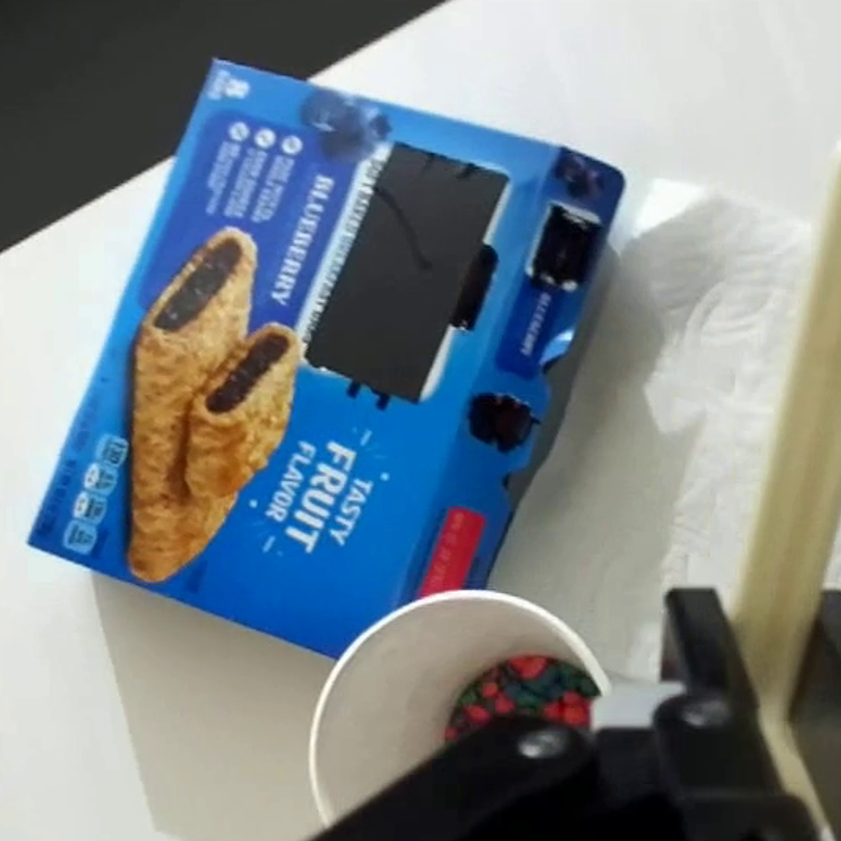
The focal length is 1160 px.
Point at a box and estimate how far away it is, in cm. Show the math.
Pixel: (319, 420)
Edge pixels: (242, 622), (427, 114)
Apparent size = sqrt((427 - 242)**2 + (622 - 114)**2) = 541 px
True size ~ 19.4 cm
Depth = focal length * true size / apparent size = 1160 * 19.4 / 541 = 41.6 cm
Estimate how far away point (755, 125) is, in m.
0.439
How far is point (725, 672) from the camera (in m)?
0.141
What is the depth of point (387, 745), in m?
0.362
